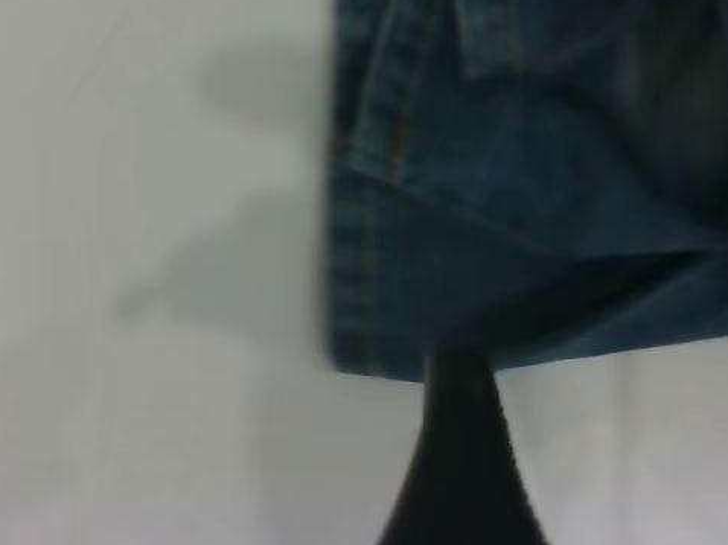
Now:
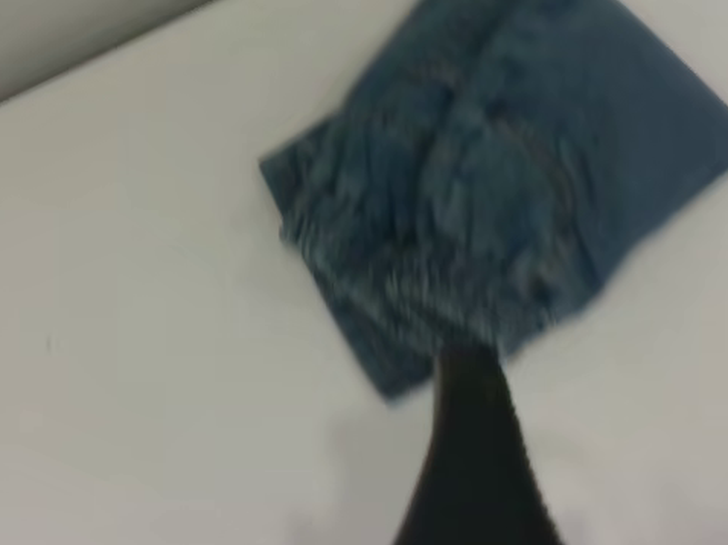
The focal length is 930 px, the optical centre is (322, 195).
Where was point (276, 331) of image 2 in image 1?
[209, 239]
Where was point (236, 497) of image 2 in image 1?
[100, 508]
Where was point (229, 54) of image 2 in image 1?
out of view
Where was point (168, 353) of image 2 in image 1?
[14, 242]
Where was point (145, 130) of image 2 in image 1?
out of view
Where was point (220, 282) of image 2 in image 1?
[122, 132]
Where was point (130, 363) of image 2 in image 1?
out of view
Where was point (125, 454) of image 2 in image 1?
out of view
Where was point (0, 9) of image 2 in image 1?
out of view
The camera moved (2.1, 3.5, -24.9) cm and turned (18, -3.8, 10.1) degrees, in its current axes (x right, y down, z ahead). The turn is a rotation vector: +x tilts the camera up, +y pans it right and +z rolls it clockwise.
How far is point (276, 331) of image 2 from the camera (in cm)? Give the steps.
Same point in image 1: (209, 239)
Lens distortion: small
With the camera's turn undone = (209, 239) rotated by (-18, 3.8, -10.1) degrees = (303, 559)
Disparity in y = 559 - 331 = 228 px
Pixels from centre = 559 - 195 = 364 px
Depth = (focal length · move down - pixels from centre · move ahead) / disparity = (930 · 3.5 - 364 · (-24.9)) / 228 = (3255 - (-9063.6)) / 228 = 12318.6 / 228 = 54.0 cm
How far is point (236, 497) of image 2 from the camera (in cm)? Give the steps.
Same point in image 1: (100, 508)
Lens distortion: small
With the camera's turn undone = (100, 508) rotated by (-18, 3.8, -10.1) degrees = (226, 915)
Disparity in y = 915 - 497 = 418 px
Pixels from centre = 915 - 195 = 720 px
Depth = (focal length · move down - pixels from centre · move ahead) / disparity = (930 · 3.5 - 720 · (-24.9)) / 418 = (3255 - (-17928)) / 418 = 21183 / 418 = 50.7 cm
